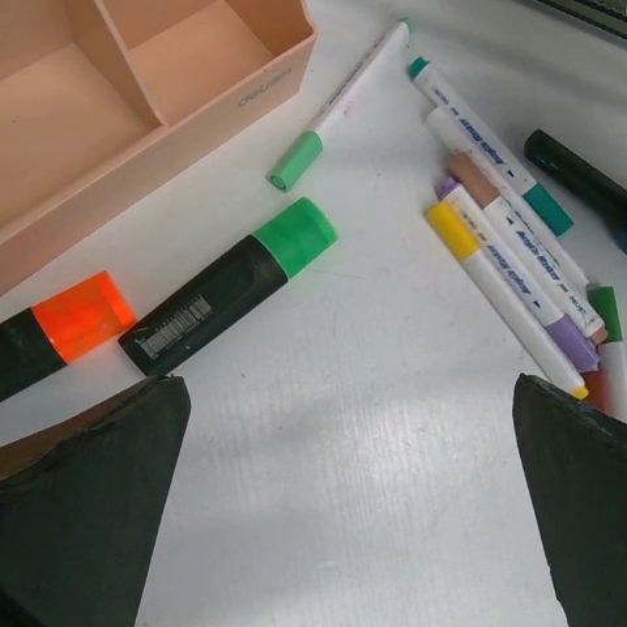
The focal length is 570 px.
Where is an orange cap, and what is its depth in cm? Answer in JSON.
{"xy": [85, 314], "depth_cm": 22.6}
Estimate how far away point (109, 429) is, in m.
0.104
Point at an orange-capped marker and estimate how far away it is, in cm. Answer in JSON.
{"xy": [0, 362], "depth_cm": 21.5}
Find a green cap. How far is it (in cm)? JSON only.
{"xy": [297, 235], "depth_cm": 25.7}
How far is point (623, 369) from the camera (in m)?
0.296
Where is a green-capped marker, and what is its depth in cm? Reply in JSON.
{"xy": [308, 146], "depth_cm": 27.4}
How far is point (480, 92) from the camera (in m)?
0.320
